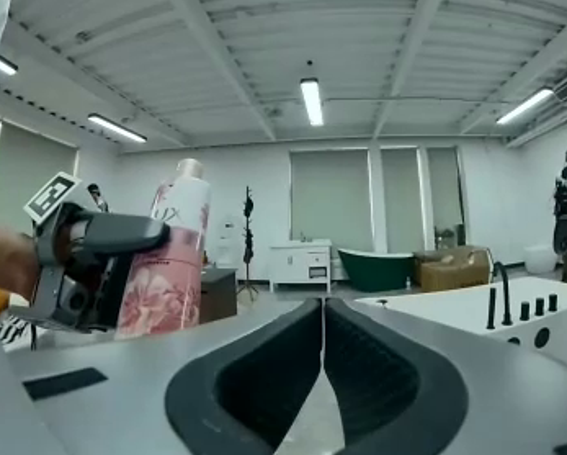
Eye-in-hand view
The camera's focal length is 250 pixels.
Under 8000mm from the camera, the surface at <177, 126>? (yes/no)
Yes

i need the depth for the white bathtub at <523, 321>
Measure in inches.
~33.8in

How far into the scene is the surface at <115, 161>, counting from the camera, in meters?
~5.116m

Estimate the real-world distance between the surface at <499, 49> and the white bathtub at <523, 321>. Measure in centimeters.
~279.6cm

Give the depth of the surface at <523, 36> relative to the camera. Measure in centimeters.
~130.6cm

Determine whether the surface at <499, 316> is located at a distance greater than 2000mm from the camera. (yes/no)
No

